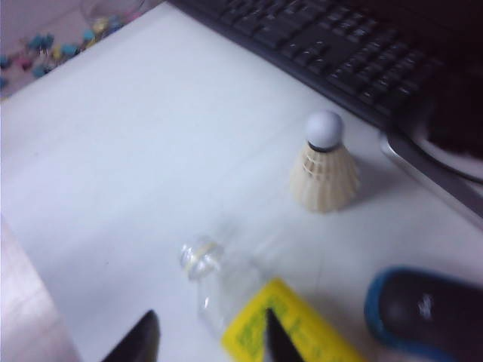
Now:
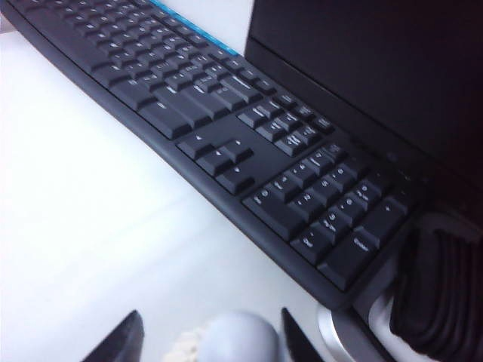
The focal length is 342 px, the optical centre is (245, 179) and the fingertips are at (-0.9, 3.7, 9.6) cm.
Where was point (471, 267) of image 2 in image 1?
out of view
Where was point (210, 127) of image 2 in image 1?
[300, 35]
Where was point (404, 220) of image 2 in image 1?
[439, 71]
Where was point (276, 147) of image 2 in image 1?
[347, 39]
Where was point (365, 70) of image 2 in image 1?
out of view
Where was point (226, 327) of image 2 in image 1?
[314, 117]
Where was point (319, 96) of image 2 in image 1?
out of view
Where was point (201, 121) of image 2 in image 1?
[293, 33]
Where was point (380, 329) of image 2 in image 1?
[422, 142]
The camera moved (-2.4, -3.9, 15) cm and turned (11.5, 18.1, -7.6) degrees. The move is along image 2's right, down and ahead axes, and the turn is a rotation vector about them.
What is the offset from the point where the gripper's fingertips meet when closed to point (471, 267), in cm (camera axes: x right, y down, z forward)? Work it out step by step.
Same point in image 1: out of view, so can't triangulate
Estimated depth ≈ 19.3 cm
Right of the camera ≈ 12.6 cm
Down from the camera ≈ 4.9 cm
Offset = (right, down, depth) − fingertips = (12.6, 4.9, 19.3) − (-0.9, 3.7, 9.6) = (13.5, 1.2, 9.7) cm
Between the fingers? no
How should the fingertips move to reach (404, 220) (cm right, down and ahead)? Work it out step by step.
Same point in image 1: (439, 71)
Lens distortion: small
With the camera's turn undone = (439, 71) rotated by (-11.5, -18.1, 7.6) degrees = (317, 167)
Disparity in x = 317 − 404 = -87 px
Pixels from centre = 317 − 245 = 72 px
Depth = (focal length × move right − pixels from centre × move ahead) ÷ disparity = (342 × (-2.4) − 72 × 15) ÷ (-87) = (-820.8 − 1080) ÷ (-87) = -1900.8 ÷ (-87) = 21.8 cm
Right of the camera = (x − centre x) × depth ÷ focal length = (404 − 245) × 21.8 ÷ 342 = 10.1 cm
Down from the camera = (y − centre y) × depth ÷ focal length = (220 − 179) × 21.8 ÷ 342 = 2.6 cm
Offset = (right, down, depth) − fingertips = (10.1, 2.6, 21.8) − (-0.9, 3.7, 9.6) = (11.0, -1.1, 12.2) cm
Between the fingers? no
